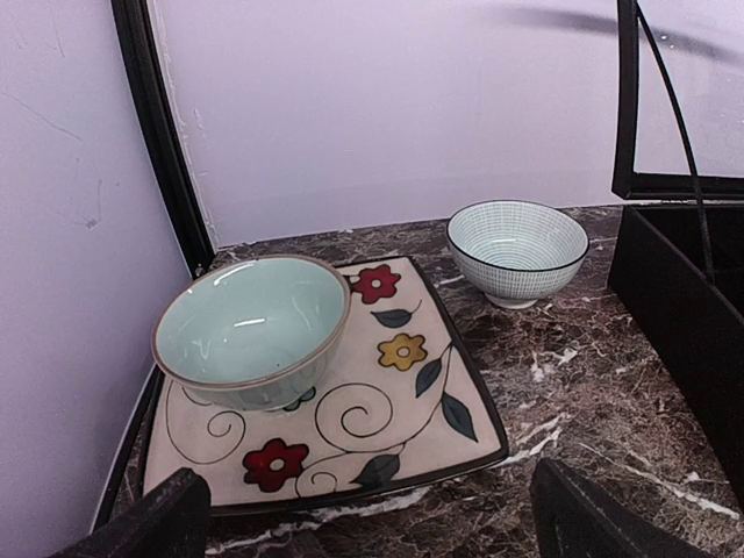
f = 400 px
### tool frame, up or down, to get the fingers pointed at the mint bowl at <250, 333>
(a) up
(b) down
b

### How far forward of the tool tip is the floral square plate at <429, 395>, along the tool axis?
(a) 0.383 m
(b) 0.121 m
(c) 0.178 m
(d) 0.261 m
b

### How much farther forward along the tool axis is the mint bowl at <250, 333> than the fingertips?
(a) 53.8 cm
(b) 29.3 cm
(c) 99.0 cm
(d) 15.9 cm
d

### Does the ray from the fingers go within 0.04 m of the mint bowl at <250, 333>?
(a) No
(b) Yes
a

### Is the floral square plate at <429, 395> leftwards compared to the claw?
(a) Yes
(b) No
b

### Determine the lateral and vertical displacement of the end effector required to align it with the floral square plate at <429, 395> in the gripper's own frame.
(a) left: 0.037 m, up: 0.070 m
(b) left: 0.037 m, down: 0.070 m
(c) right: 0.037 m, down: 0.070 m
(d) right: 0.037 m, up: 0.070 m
c

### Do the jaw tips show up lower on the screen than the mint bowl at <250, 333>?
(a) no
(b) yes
b

